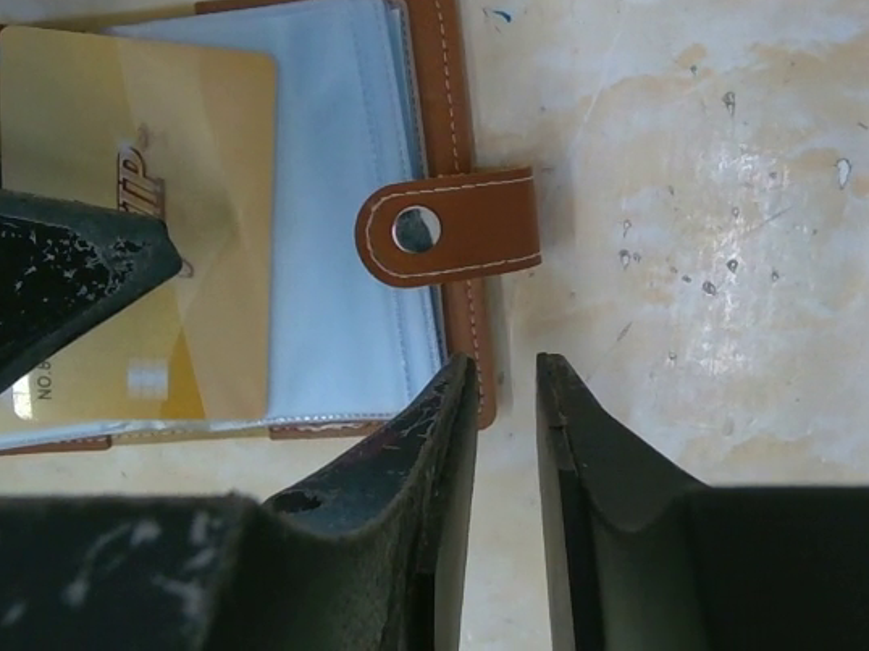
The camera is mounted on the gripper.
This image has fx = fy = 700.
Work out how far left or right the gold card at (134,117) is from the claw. left by 81 mm
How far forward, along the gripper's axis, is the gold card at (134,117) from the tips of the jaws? 41 mm
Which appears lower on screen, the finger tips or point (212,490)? point (212,490)
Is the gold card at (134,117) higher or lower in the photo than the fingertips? higher
